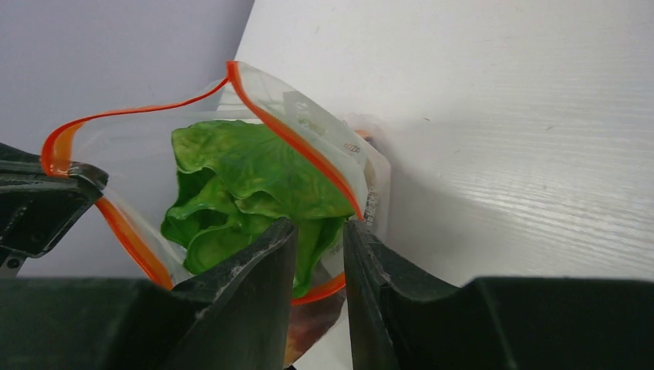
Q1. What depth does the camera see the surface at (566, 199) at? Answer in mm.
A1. around 235 millimetres

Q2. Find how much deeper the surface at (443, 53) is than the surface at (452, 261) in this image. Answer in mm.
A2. around 58 millimetres

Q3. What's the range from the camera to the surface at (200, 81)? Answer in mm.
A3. around 713 millimetres

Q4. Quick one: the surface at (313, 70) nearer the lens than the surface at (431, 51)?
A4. no

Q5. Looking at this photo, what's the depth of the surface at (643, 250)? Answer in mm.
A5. around 201 millimetres

